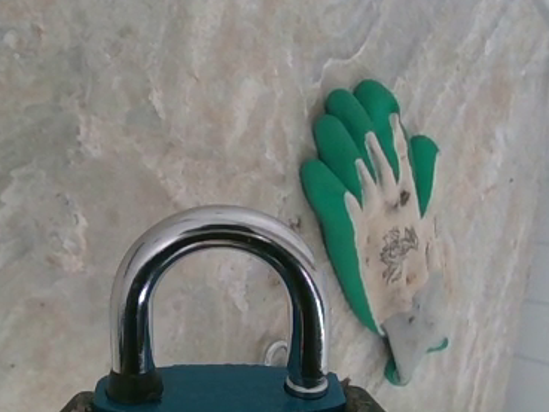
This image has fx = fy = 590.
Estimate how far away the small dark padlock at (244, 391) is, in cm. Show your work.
Real size ≈ 3.8 cm
Endpoints: (95, 391), (341, 391)
Apparent size = 341 - 95 = 246 px
Depth = focal length × real size / apparent size = 590 × 3.8 / 246 = 9.1 cm
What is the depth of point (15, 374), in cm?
23.9
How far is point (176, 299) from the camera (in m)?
0.294
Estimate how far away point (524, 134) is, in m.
0.579
